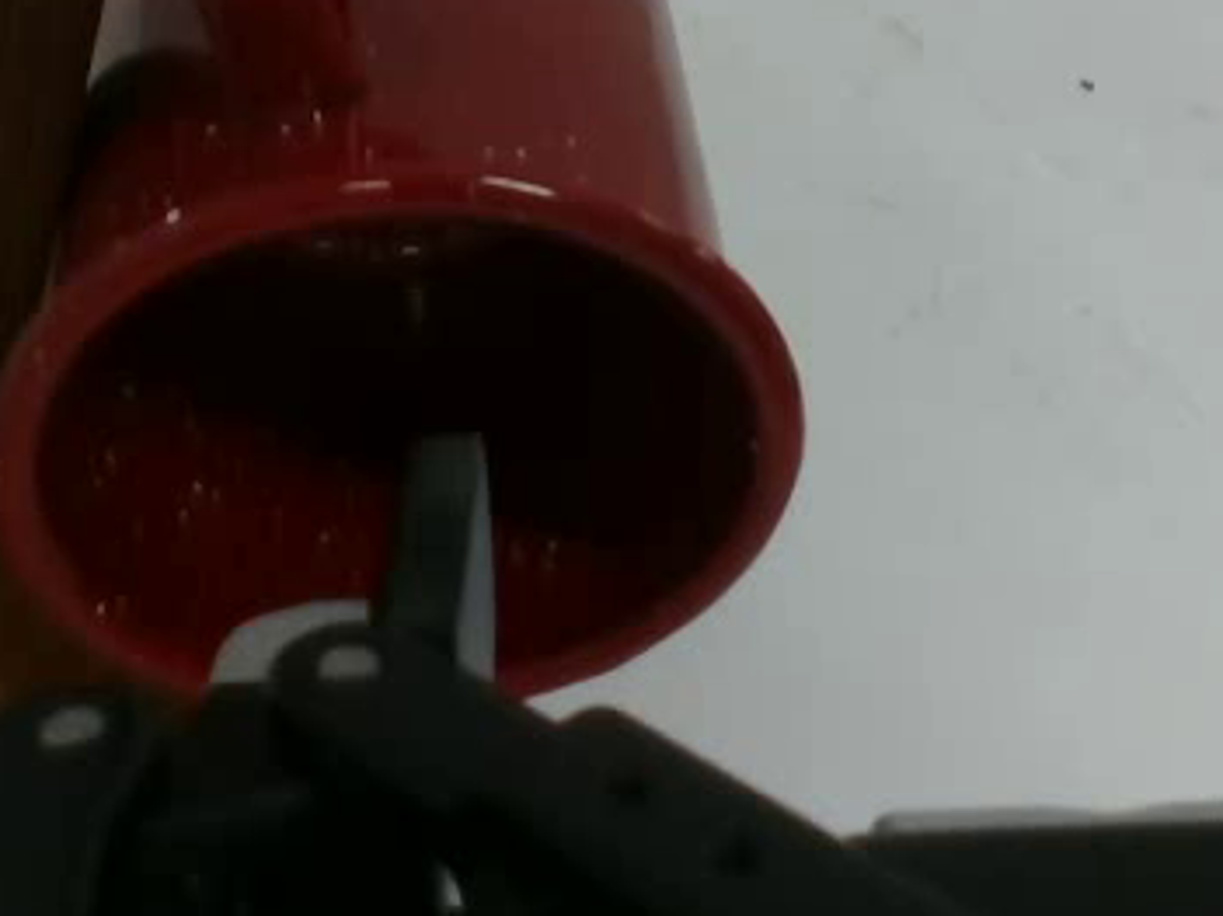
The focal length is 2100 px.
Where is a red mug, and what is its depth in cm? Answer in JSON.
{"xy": [391, 210], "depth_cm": 22.7}
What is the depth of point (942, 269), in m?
0.434
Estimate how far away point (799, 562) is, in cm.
36.9
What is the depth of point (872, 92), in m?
0.471
